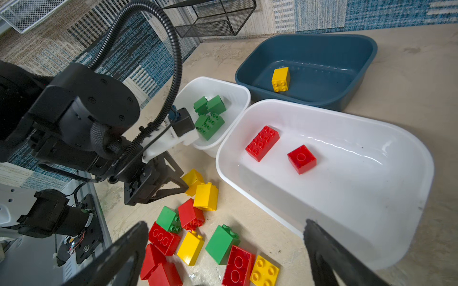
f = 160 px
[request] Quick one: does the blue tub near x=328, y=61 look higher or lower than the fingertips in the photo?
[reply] higher
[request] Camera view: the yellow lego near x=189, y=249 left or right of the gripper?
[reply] left
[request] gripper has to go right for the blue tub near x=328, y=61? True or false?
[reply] true
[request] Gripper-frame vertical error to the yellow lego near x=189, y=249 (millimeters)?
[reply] down: 195
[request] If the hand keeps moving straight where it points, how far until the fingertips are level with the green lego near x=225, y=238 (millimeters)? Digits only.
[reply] 94
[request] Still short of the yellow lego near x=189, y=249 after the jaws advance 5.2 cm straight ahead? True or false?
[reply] true
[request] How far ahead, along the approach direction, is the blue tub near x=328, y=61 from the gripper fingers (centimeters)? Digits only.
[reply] 31.6
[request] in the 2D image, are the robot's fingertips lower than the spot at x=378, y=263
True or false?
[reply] false
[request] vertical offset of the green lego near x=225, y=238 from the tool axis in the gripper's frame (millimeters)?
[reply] down: 148
